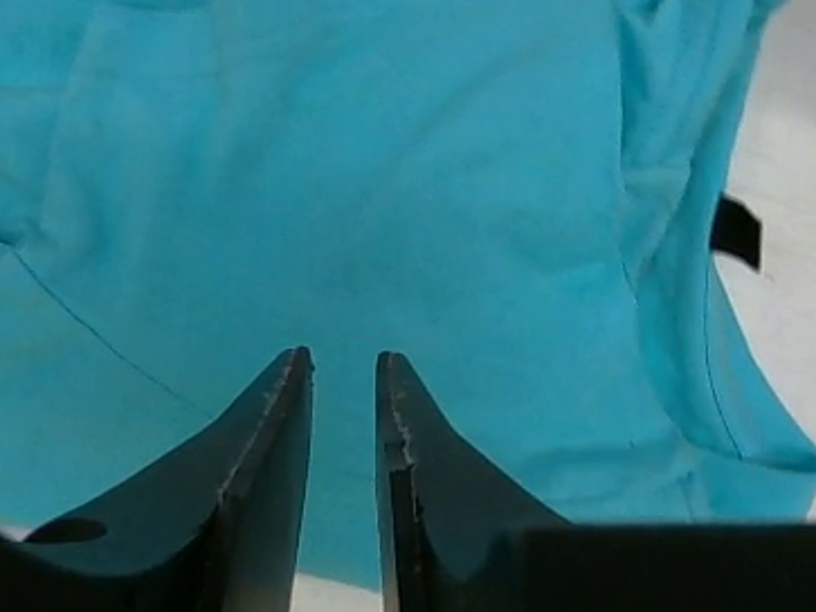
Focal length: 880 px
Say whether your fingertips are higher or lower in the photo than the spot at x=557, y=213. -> lower
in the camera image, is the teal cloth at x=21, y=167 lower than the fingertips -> no
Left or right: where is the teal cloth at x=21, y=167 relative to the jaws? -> left
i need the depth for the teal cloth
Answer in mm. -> 258
